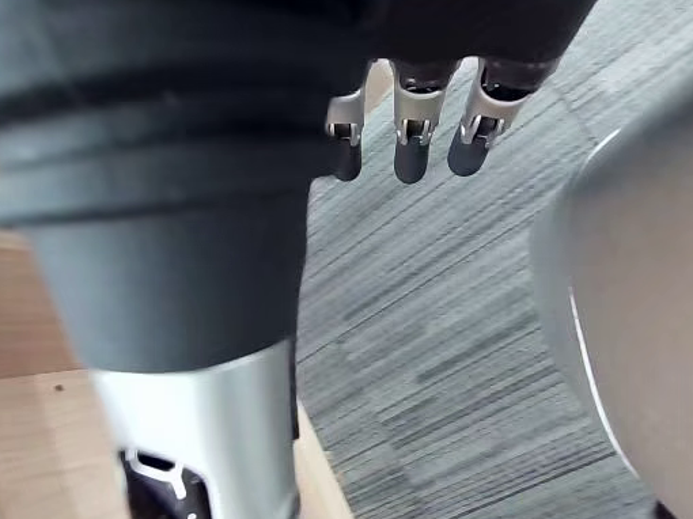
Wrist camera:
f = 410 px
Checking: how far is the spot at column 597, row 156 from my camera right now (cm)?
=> 15.8 centimetres
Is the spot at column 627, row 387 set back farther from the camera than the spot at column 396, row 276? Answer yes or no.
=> No
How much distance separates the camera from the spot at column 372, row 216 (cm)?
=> 67.2 centimetres
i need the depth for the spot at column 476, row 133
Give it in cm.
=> 17.2 centimetres
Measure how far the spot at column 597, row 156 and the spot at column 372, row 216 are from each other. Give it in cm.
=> 51.8 centimetres
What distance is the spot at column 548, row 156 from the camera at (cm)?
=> 56.3 centimetres
